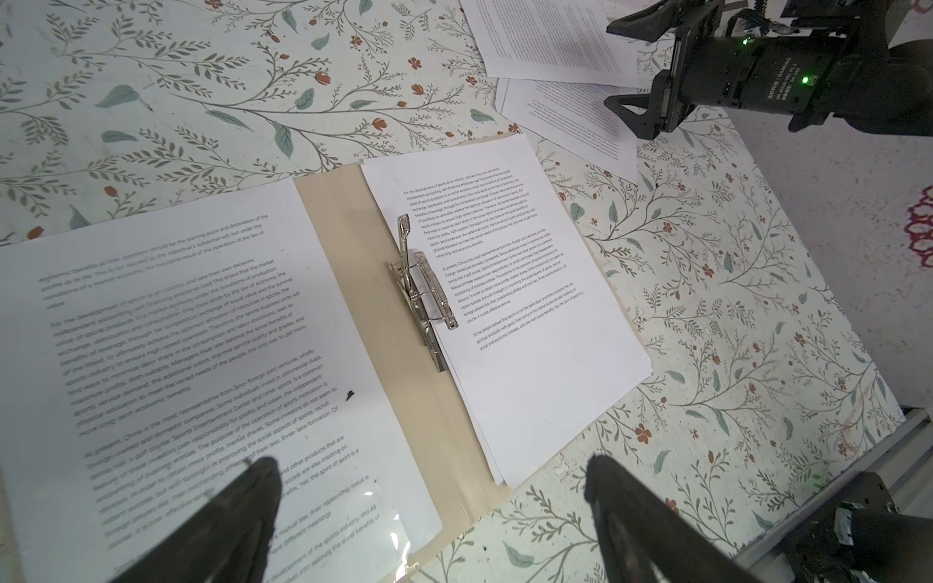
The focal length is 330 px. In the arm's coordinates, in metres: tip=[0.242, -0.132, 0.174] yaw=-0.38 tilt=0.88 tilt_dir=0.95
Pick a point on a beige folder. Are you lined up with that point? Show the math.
Beige folder: pixel (351, 227)
Going straight down, the gripper lands at: (371, 448)
Offset right in the image ≈ -0.030 m
Offset up in the image ≈ 0.171 m
Image right, in the arm's axes = (cos(yaw), sin(yaw)) = (cos(-0.38), sin(-0.38)) = (0.929, -0.371)
Image up, in the arm's axes = (-sin(yaw), cos(yaw)) = (0.371, 0.929)
Move = offset right · image right + offset up · image up = -0.030 · (0.929, -0.371) + 0.171 · (0.371, 0.929) = (0.036, 0.170) m
New position = tip + move = (0.242, -0.132) + (0.036, 0.170) = (0.278, 0.038) m
Distance to move = √(0.036² + 0.170²) = 0.174 m
Lined up (within 0.02 m)? 0.174 ≥ 0.02, so no
